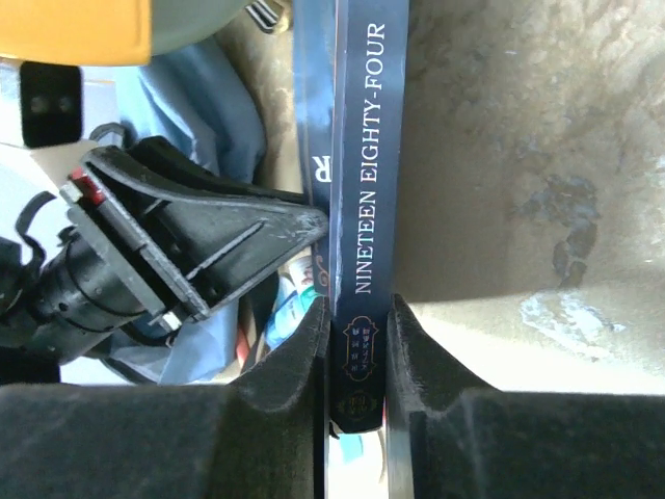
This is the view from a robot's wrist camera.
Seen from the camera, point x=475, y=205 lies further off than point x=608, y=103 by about 4.8 centimetres.
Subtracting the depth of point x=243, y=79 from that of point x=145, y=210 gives -15.2 centimetres.
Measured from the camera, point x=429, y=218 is 20.0 centimetres away.
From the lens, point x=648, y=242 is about 12.2 centimetres away.
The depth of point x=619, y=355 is 13.2 centimetres.
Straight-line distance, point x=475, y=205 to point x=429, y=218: 2.7 centimetres.
